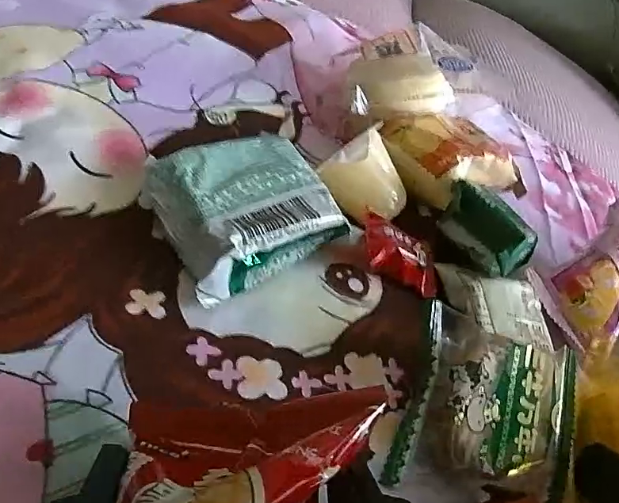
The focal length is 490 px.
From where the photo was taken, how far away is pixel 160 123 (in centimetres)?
20.6

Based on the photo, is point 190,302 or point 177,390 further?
point 190,302

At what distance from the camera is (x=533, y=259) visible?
26.1cm

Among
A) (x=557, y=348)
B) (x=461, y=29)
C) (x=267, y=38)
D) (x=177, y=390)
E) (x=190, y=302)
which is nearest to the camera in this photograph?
(x=177, y=390)

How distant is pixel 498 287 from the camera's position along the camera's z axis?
204 millimetres

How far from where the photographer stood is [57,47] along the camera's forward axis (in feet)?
0.693

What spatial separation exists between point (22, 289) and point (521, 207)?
0.283m

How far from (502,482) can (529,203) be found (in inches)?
8.22

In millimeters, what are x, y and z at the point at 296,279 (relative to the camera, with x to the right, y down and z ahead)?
(-5, 10, 184)

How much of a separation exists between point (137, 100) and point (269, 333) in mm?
125

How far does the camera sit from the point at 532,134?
415 mm

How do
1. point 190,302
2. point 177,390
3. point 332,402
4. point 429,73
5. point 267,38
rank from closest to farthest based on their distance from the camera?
point 332,402
point 177,390
point 190,302
point 429,73
point 267,38

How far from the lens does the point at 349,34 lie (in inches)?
14.63

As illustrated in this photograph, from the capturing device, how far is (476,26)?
66.5cm

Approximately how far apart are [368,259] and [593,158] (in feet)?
1.398

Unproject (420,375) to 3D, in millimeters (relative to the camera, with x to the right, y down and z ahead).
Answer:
(39, 42, 162)

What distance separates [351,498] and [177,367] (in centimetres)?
7.4

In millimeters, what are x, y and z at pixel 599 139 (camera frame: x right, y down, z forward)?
(364, -152, 520)

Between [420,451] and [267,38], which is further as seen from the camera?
[267,38]

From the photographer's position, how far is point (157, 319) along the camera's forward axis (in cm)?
14.8

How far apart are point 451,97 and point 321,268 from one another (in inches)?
4.97

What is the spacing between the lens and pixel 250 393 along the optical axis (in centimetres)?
14.5
